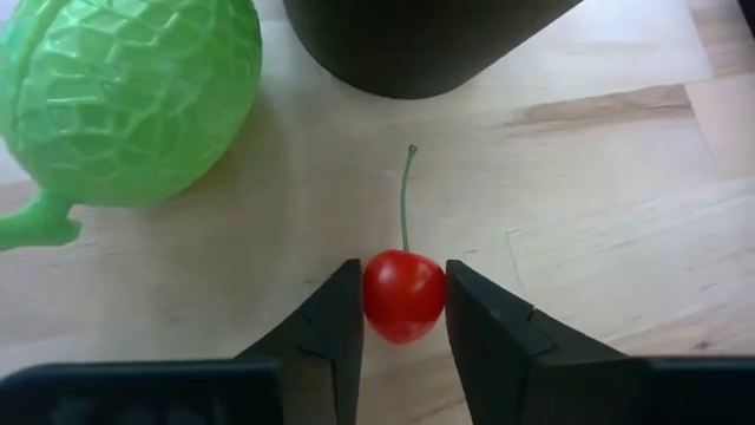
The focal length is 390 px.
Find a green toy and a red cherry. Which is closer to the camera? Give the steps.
Green toy: pixel (130, 72), depth ≈ 7.5 cm
Red cherry: pixel (405, 281), depth ≈ 10.3 cm
Depths: 7.5 < 10.3
Closer: green toy
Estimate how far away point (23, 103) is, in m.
0.072
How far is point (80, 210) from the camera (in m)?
0.108
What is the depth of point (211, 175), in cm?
11.7
